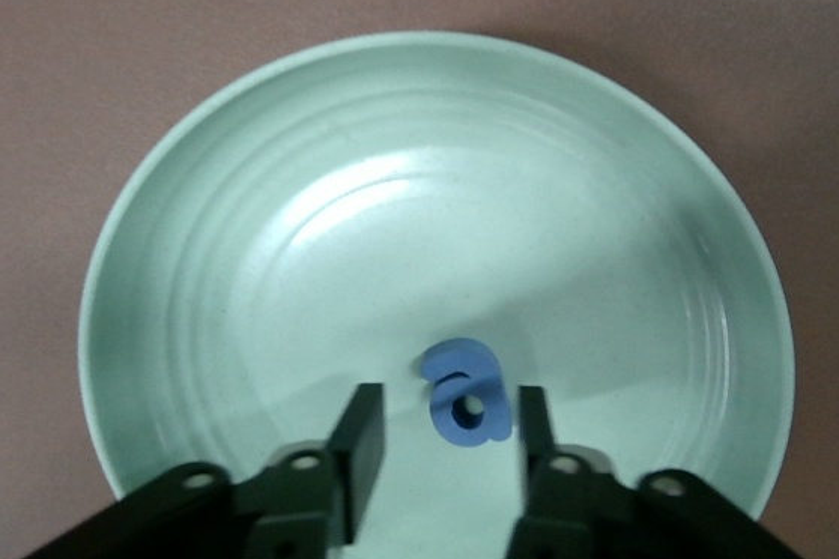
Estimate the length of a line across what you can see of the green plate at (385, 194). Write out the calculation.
Actual span: about 18.8 cm
Edges: (83, 301), (784, 301)
Apparent span = 784 - 83 = 701 px
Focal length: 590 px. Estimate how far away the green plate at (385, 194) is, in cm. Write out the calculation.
Distance from the camera = focal length * actual span / apparent span = 590 * 18.8 / 701 = 15.8 cm
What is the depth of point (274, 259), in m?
0.18
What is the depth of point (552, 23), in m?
0.17
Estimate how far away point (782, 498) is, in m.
0.20
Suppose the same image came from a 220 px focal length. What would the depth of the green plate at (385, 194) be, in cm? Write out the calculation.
Distance from the camera = focal length * actual span / apparent span = 220 * 18.8 / 701 = 5.9 cm
